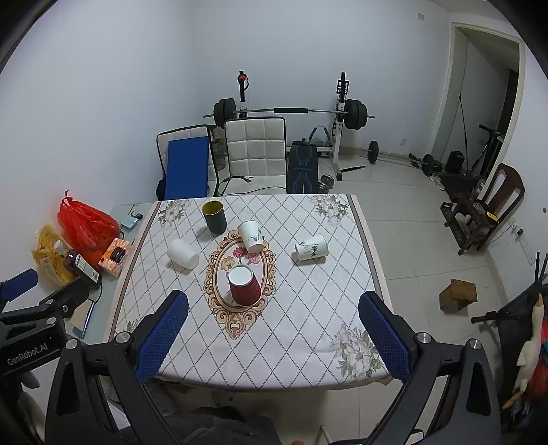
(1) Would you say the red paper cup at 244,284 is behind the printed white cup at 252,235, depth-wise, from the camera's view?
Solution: No
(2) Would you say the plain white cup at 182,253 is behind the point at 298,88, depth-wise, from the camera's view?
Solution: No
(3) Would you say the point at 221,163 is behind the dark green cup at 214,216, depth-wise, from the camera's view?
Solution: Yes
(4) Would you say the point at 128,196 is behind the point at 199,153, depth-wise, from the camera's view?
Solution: No
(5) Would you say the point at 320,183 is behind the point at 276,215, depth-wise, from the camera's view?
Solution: Yes
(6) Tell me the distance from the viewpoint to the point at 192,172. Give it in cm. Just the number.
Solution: 129.5
